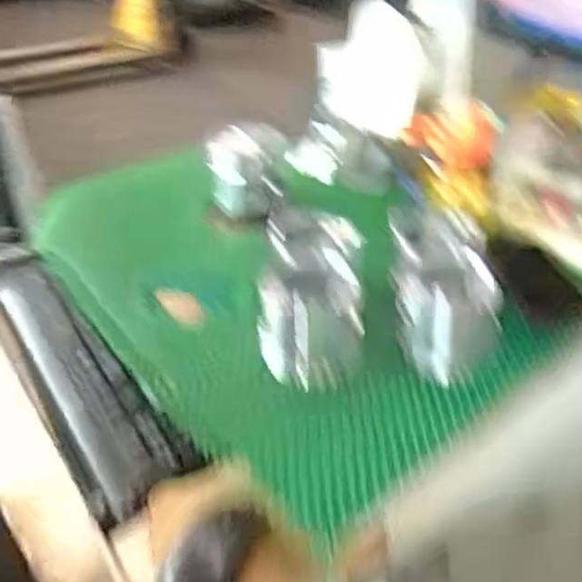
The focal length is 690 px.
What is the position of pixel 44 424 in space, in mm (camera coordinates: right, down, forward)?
(-233, 122, 755)

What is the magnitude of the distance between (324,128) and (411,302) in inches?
15.55

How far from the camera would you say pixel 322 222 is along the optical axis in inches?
29.47

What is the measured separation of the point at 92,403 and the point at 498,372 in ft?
1.33

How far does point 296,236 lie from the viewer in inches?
29.52

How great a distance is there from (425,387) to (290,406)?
0.12 m

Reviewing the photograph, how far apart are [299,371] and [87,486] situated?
212 mm

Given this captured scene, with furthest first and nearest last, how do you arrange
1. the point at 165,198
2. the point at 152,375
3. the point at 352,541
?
the point at 165,198 → the point at 152,375 → the point at 352,541

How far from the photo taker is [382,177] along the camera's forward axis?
103.2 centimetres

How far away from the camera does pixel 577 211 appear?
2.582ft

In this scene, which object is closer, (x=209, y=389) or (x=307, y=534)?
(x=307, y=534)

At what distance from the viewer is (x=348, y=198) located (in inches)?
37.89

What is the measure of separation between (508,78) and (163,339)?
2.255 ft

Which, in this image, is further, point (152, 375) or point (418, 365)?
point (152, 375)

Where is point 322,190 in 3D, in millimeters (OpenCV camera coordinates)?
(45, -141, 967)

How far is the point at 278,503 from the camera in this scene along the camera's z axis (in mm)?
613

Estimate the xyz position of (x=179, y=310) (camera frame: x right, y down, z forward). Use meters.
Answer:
(-0.111, 0.016, 0.763)

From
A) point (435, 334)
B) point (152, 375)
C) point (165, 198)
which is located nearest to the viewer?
point (435, 334)

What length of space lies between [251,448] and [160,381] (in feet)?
0.46

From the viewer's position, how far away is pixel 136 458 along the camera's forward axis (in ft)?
2.27

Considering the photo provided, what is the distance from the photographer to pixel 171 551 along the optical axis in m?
0.61

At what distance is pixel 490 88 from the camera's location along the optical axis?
3.540 ft

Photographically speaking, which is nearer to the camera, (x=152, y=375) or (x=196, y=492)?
(x=196, y=492)
